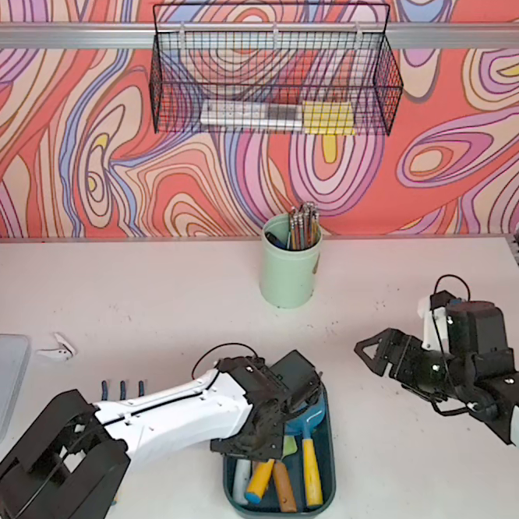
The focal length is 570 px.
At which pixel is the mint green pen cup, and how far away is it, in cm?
(291, 243), 106.3 cm
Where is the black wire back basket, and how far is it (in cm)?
(269, 68), 99.0 cm
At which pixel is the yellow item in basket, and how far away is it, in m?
(333, 117), 0.936 m
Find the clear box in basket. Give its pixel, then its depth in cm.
(274, 114), 83.5 cm
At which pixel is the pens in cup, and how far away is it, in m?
(302, 227), 1.025 m
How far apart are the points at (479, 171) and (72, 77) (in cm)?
79.8
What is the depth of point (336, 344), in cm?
107.7
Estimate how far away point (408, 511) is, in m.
0.864
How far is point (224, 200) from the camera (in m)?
1.205
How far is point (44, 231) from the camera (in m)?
1.253
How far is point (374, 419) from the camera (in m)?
0.965
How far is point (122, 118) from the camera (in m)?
1.050
